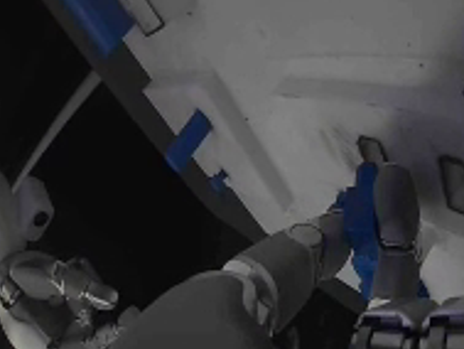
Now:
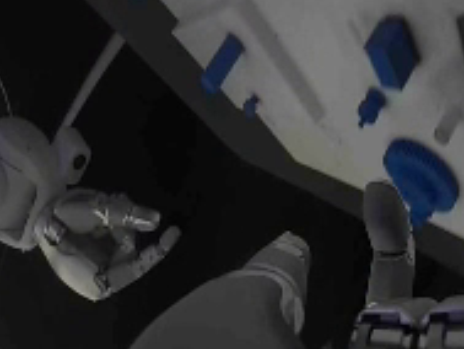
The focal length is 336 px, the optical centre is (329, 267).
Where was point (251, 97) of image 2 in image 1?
[220, 171]
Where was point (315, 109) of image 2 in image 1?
[283, 198]
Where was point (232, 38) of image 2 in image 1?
[200, 114]
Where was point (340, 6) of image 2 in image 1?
[310, 113]
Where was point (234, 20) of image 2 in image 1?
[202, 99]
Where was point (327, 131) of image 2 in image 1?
[296, 218]
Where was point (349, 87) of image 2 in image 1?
[320, 187]
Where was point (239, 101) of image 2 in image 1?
[209, 172]
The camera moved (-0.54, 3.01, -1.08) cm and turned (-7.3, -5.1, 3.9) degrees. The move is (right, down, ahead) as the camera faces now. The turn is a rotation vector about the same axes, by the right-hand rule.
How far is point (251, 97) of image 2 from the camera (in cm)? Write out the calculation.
Match in image 1: (220, 171)
Lens distortion: too large to triangulate
Depth ≈ 30.1 cm
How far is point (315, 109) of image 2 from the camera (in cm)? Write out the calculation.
Match in image 1: (283, 198)
Lens distortion: too large to triangulate
Depth ≈ 26.6 cm
